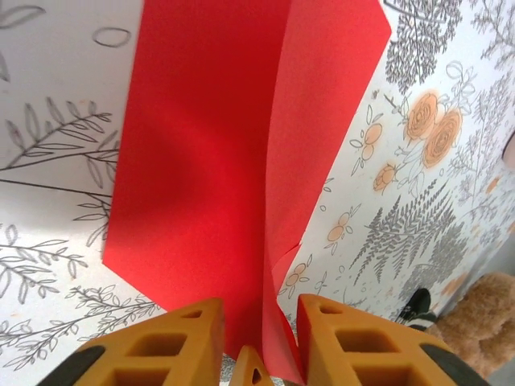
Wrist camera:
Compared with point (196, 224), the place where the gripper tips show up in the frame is lower.
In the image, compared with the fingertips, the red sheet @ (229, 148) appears higher.
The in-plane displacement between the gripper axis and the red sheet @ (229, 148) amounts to 10 mm to the left and 40 mm up.
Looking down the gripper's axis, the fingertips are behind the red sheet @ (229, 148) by 32 mm.
